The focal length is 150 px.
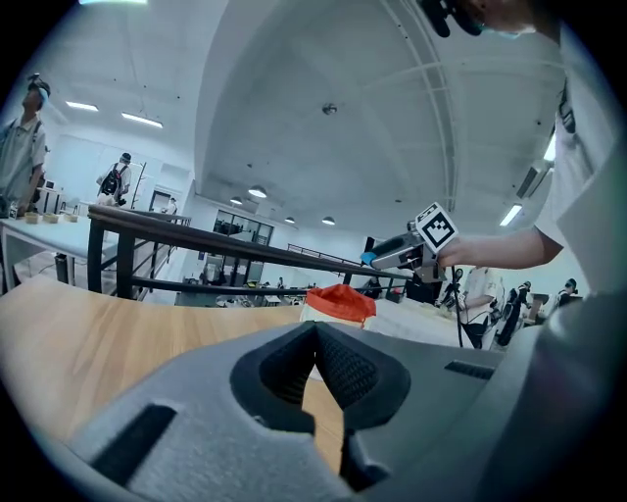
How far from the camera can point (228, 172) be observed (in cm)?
449.1

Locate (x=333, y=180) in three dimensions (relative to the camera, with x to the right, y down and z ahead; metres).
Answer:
(0.597, -2.087, 4.238)

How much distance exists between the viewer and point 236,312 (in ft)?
1.681

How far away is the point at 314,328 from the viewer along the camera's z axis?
10.0cm

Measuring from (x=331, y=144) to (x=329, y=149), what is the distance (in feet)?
0.541

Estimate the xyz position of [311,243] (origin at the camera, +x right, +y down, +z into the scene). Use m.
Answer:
(-0.129, -0.270, 6.697)

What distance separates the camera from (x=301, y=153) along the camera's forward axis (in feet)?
10.801

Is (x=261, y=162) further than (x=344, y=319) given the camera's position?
Yes

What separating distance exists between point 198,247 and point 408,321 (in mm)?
1315

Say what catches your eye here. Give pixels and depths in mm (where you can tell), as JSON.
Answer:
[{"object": "white ceiling", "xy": [322, 59]}, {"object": "black railing", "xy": [195, 241], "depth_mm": 480}]

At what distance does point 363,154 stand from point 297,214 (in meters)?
4.269

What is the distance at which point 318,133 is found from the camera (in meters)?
2.584

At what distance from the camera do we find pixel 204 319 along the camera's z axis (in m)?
0.394

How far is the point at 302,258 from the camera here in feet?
2.812

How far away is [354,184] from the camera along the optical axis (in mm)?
4206

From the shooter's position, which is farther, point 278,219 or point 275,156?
point 278,219

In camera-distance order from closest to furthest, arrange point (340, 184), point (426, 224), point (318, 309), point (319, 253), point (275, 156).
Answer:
point (426, 224) < point (318, 309) < point (275, 156) < point (340, 184) < point (319, 253)

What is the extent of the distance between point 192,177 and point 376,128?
4.889 meters
